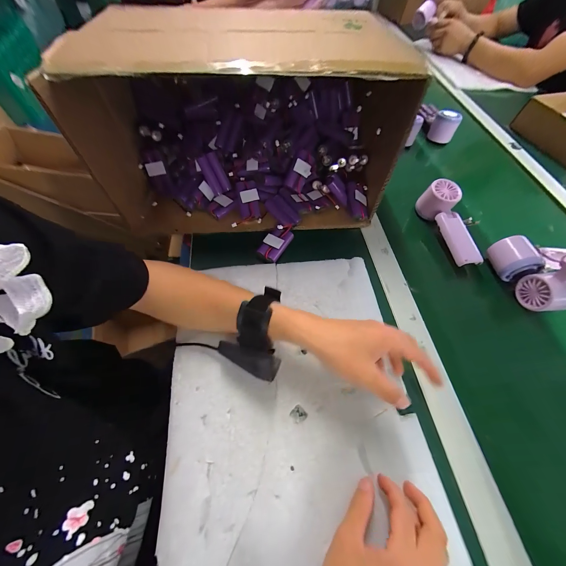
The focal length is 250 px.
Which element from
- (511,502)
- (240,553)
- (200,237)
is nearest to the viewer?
(240,553)

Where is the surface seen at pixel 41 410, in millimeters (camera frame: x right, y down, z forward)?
(-188, 100, 193)

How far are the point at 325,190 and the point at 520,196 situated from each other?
112.9cm

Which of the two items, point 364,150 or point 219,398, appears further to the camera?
point 364,150

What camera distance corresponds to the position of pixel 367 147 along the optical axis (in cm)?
43.7

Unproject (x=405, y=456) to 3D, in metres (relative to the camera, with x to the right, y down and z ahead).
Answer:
(0.132, 0.188, 0.269)

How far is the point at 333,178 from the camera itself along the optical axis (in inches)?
16.53

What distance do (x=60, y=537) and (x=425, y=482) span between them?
1.082ft

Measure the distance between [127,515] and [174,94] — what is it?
56.0 cm

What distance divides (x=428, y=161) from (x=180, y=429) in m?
0.80

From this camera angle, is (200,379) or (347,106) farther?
(347,106)

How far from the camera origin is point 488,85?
791mm

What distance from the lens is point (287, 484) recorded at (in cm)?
25.4

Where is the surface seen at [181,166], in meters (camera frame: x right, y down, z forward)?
(-0.182, -0.208, 0.443)

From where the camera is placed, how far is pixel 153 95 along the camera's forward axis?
1.338ft

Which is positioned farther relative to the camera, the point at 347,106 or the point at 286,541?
the point at 347,106

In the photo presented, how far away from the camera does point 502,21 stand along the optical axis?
95.9cm

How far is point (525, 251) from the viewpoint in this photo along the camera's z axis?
0.38 metres

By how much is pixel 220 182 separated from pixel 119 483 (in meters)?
0.42

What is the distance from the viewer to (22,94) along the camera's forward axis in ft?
4.97

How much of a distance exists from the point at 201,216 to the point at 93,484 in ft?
1.21

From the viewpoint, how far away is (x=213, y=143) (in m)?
0.45

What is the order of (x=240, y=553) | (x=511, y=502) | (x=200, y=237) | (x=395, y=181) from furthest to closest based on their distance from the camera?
1. (x=395, y=181)
2. (x=511, y=502)
3. (x=200, y=237)
4. (x=240, y=553)
